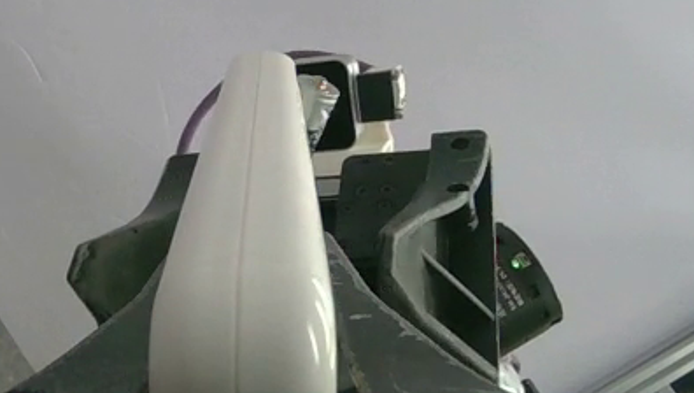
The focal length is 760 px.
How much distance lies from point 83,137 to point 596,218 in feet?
1.926

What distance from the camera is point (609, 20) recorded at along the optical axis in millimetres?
877

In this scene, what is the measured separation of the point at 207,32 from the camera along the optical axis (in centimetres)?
80.9

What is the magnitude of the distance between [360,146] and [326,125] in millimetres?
18

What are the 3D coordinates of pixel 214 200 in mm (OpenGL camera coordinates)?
(-17, -1, -97)

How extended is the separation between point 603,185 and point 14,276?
670 millimetres

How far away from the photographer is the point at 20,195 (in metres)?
0.794

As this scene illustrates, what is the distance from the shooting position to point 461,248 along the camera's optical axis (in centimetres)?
27.5

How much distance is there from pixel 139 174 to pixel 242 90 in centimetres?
70.5

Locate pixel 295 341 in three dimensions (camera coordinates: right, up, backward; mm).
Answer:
(-5, -14, -77)

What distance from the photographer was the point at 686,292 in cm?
93.4

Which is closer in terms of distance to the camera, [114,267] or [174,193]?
[114,267]

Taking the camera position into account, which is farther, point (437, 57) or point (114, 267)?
point (437, 57)

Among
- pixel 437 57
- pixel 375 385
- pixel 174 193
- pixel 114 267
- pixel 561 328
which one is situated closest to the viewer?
pixel 375 385

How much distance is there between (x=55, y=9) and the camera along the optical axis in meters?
0.780

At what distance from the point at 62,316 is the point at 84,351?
2.593 ft

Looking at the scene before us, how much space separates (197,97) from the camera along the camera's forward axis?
0.814 meters

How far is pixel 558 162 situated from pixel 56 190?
1.844 ft

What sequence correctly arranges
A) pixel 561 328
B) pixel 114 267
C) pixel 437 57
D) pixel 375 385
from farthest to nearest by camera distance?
pixel 561 328 → pixel 437 57 → pixel 114 267 → pixel 375 385

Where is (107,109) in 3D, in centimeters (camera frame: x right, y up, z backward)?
(-26.2, 9.5, -80.0)

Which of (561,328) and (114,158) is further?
(561,328)

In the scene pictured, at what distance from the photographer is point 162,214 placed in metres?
0.276

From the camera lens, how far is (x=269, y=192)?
0.099 m
